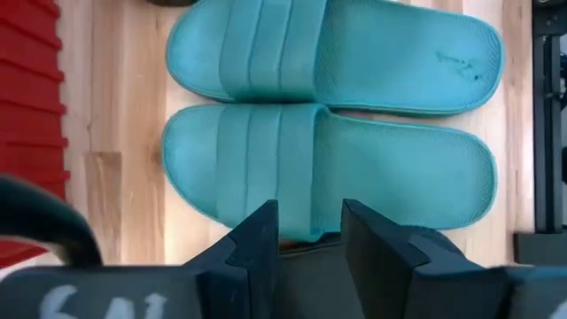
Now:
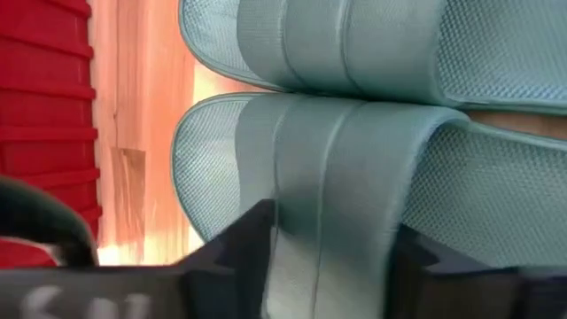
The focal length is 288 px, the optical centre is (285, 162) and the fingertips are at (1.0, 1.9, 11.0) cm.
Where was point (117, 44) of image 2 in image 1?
[91, 73]
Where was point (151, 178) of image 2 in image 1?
[127, 173]
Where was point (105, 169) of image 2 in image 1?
[76, 171]
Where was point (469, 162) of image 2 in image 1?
[333, 133]
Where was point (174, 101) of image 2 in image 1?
[148, 113]
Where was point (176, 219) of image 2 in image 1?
[153, 203]
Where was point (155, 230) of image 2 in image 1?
[132, 215]
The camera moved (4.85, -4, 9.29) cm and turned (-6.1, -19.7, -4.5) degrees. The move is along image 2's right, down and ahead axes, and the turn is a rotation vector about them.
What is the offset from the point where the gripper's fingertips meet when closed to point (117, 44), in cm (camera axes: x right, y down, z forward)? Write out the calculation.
In image 1: (91, 73)
Lens distortion: small
With the camera's turn undone = (91, 73) rotated by (6.1, 19.7, 4.5) degrees = (215, 44)
Shift in x = 215 - 117 = 98 px
Pixels from centre = 215 - 285 = -70 px
Depth = (focal length * move right - pixels from centre * move ahead) / shift = (288 * 4.85 - (-70) * 9.29) / 98 = (1396.8 - (-650.3)) / 98 = 2047.1 / 98 = 20.9 cm
Right of the camera ≈ -12.4 cm
Down from the camera ≈ -8.6 cm
Offset = (right, down, depth) - fingertips = (-12.4, -8.6, 20.9) - (1.0, 1.9, 11.0) = (-13.4, -10.5, 9.9) cm
Between the fingers? no
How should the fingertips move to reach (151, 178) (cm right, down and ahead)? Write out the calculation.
In image 1: (127, 173)
Lens distortion: small
With the camera's turn undone = (127, 173) rotated by (6.1, 19.7, 4.5) degrees = (240, 135)
Shift in x = 240 - 151 = 89 px
Pixels from centre = 240 - 285 = -45 px
Depth = (focal length * move right - pixels from centre * move ahead) / shift = (288 * 4.85 - (-45) * 9.29) / 89 = (1396.8 - (-418.05)) / 89 = 1814.85 / 89 = 20.4 cm
Right of the camera = (x - centre x) * depth / focal length = (151 - 285) * 20.4 / 288 = -9.5 cm
Down from the camera = (y - centre y) * depth / focal length = (178 - 162) * 20.4 / 288 = 1.1 cm
Offset = (right, down, depth) - fingertips = (-9.5, 1.1, 20.4) - (1.0, 1.9, 11.0) = (-10.5, -0.8, 9.4) cm
Between the fingers? no
